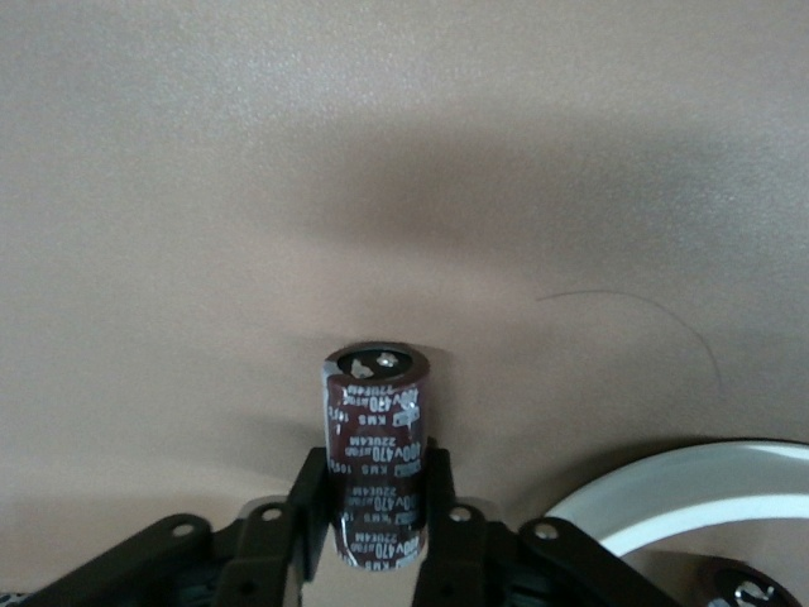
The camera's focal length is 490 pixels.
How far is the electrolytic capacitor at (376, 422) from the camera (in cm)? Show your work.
Actual size: about 6.6 cm
Endpoints: (376, 342), (376, 569)
Apparent size = 569 - 342 = 227 px
Distance from the camera = focal length * actual size / apparent size = 490 * 6.6 / 227 = 14.2 cm
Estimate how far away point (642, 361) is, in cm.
14.6
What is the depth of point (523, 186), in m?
0.132
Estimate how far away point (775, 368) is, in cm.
14.4
